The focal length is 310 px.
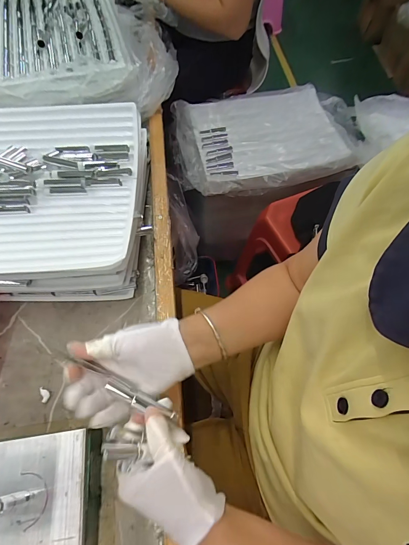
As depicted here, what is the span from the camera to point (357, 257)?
0.825 feet

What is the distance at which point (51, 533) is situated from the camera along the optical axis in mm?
311

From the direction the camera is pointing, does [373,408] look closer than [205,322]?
Yes

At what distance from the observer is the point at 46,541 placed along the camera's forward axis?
0.31 meters

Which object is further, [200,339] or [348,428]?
[200,339]

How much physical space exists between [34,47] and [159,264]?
0.56m

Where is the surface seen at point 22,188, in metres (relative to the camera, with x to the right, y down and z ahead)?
(-0.280, -0.130, 0.470)

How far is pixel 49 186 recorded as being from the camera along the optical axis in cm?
47.2

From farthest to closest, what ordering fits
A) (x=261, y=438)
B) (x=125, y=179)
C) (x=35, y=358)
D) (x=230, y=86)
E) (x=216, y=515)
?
(x=230, y=86) > (x=125, y=179) > (x=35, y=358) > (x=261, y=438) > (x=216, y=515)

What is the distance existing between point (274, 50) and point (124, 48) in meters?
2.22

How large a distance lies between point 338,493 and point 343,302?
5.86 inches

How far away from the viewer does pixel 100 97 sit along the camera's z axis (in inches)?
24.13

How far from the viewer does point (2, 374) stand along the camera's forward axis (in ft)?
1.43

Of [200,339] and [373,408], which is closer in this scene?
[373,408]

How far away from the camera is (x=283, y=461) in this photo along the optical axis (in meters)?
0.34

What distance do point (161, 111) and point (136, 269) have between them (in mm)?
429

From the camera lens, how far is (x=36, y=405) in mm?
417

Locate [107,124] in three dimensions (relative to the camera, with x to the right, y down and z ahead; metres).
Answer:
(-0.166, -0.254, 0.527)

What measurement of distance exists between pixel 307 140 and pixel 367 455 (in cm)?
89.7

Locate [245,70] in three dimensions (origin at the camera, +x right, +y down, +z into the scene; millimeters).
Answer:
(143, -712, 1078)

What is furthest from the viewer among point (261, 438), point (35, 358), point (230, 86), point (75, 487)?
point (230, 86)

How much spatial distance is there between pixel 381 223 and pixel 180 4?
98.9 centimetres

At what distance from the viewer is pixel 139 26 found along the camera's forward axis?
0.89 metres
